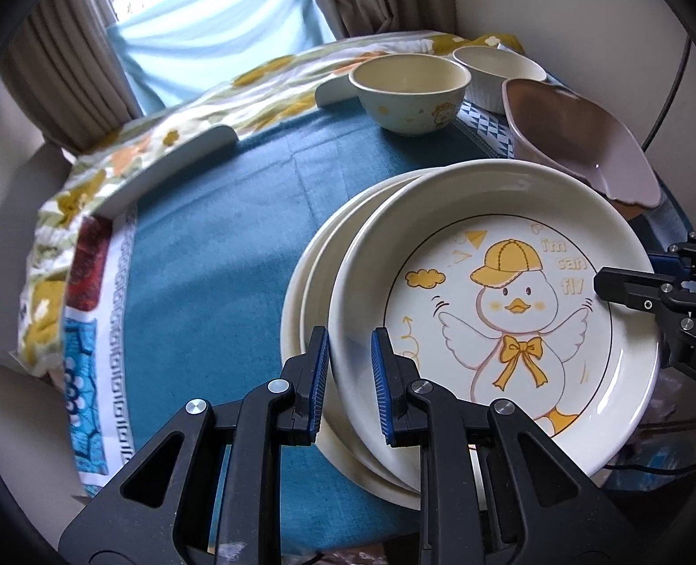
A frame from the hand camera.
At which pixel can you see a blue cloth, and how far away, in centimeters? Answer: (218, 243), 21.9 cm
